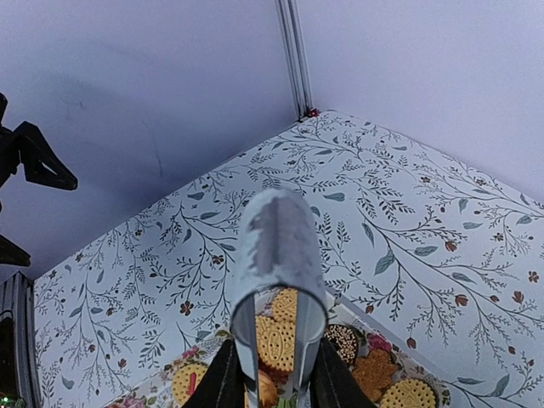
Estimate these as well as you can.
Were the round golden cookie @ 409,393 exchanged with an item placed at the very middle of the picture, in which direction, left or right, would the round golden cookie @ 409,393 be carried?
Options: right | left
left
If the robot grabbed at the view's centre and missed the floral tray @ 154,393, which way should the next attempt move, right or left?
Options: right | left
left
